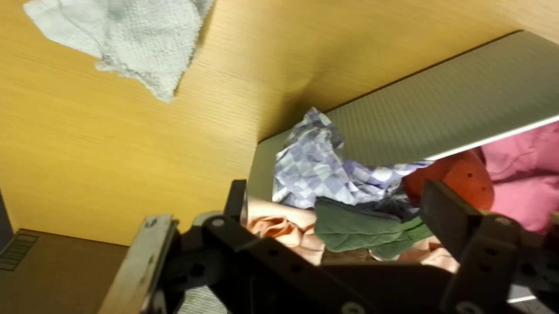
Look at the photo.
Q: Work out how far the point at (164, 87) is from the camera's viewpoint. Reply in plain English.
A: From the lens, the point at (164, 87) is about 15.8 inches away.
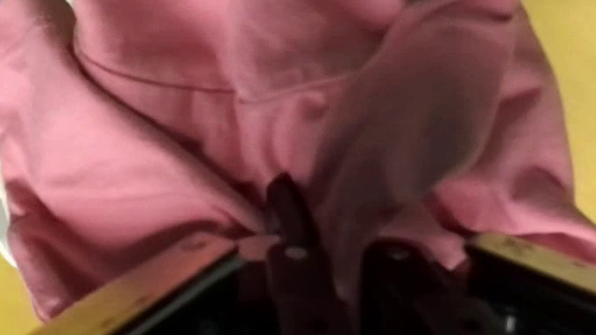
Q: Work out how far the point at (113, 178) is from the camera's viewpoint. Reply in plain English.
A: From the lens, the point at (113, 178) is about 6.4 inches away.
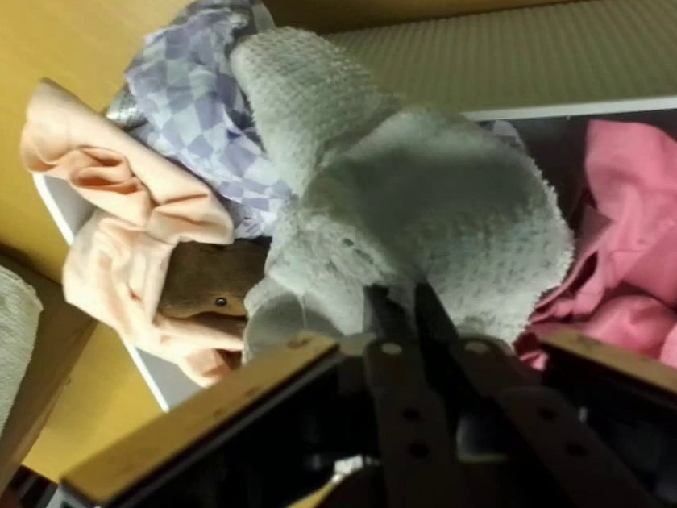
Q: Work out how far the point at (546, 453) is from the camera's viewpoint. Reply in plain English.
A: From the lens, the point at (546, 453) is about 3.5 inches away.
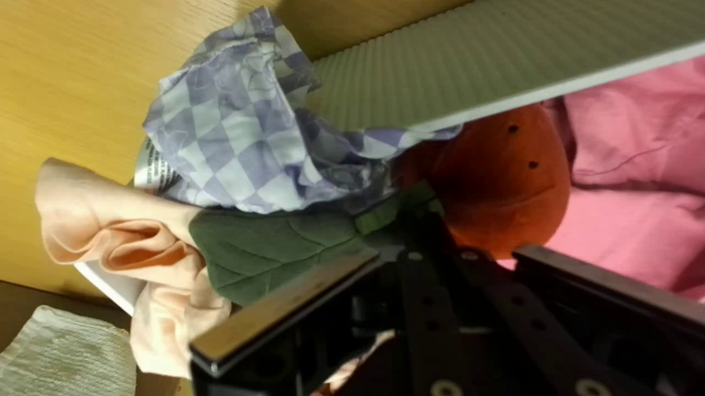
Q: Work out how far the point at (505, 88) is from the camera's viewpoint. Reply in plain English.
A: From the lens, the point at (505, 88) is about 6.2 inches away.
